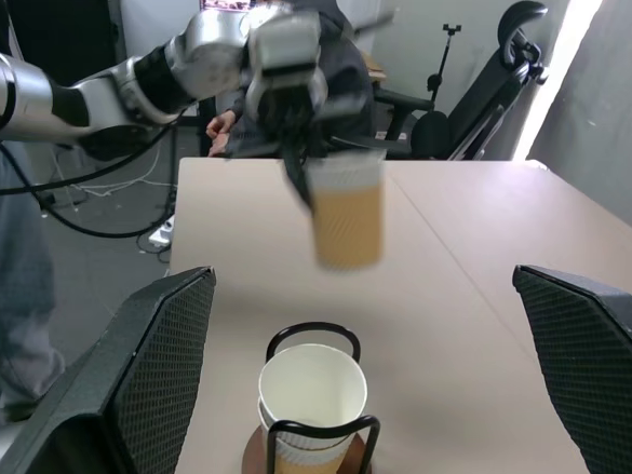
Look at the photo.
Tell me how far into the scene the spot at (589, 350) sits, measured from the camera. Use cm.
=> Roughly 7.6 centimetres.
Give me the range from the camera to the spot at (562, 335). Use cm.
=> 8.4 centimetres from the camera.
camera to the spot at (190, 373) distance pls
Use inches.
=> Depth: 3.4 inches.
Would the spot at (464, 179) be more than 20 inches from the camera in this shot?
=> yep
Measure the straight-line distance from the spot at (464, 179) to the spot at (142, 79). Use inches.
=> Estimated: 25.0 inches.
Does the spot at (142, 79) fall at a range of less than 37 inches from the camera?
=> yep
